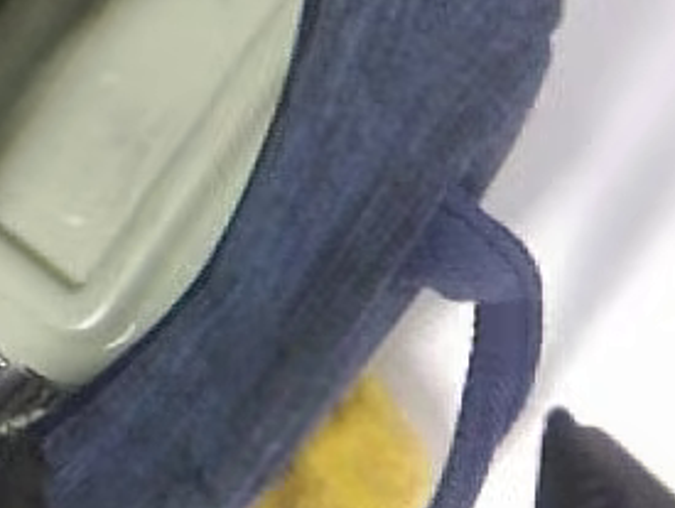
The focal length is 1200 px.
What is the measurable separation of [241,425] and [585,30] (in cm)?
19.5

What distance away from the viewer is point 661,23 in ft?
1.140

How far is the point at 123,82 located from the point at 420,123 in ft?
0.390

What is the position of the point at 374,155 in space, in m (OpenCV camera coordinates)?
(0.006, -0.016, 0.200)

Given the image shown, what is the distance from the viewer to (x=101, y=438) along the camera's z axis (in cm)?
20.5

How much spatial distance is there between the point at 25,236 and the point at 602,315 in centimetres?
16.2

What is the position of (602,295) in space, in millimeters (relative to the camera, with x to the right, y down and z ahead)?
(75, 12, 346)

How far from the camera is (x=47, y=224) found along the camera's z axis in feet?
0.975

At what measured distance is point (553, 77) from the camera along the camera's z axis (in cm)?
35.2

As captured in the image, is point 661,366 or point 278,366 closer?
point 278,366

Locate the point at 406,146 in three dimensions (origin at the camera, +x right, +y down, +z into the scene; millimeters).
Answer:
(11, -18, 200)

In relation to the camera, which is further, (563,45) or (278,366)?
(563,45)

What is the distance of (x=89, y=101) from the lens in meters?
0.297

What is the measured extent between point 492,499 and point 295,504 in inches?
3.08

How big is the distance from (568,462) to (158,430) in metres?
0.107

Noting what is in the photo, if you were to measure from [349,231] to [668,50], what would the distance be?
181 mm

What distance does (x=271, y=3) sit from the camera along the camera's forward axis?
0.954 ft

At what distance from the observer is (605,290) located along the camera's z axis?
0.346 m

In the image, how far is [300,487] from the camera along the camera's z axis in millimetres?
293

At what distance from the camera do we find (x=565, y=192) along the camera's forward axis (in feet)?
1.147
